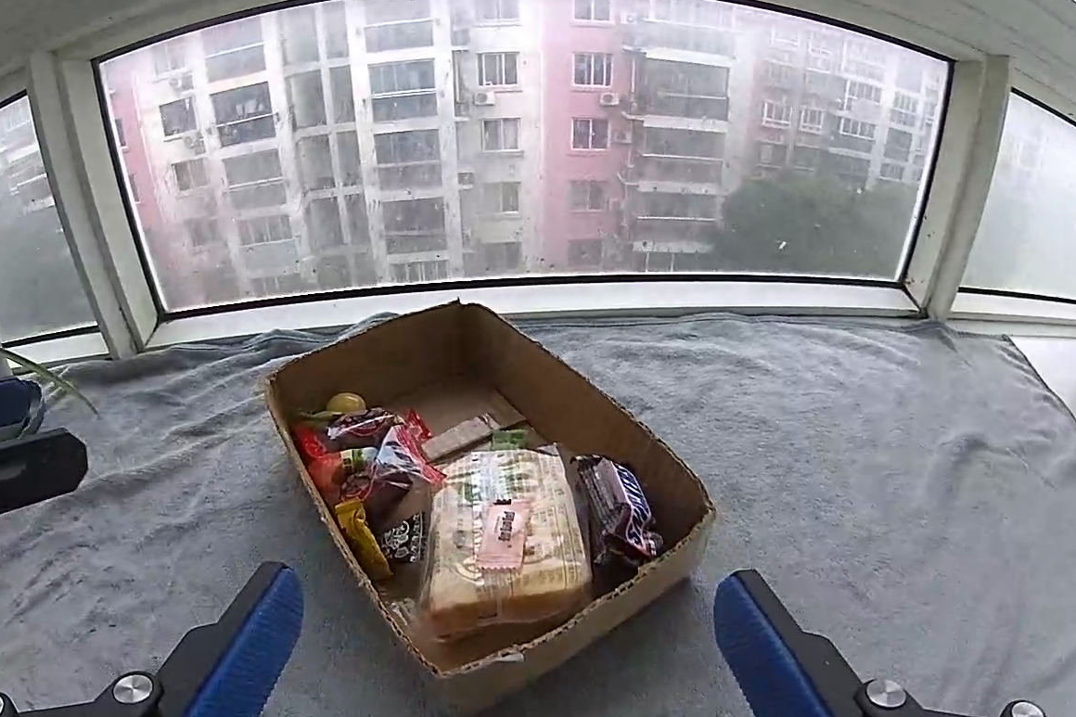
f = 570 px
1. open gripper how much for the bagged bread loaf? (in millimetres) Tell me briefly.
76 mm wide.
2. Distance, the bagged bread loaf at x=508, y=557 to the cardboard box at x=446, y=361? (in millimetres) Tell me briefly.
Straight line: 210 mm.
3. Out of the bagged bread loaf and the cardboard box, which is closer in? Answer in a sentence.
The bagged bread loaf is in front.
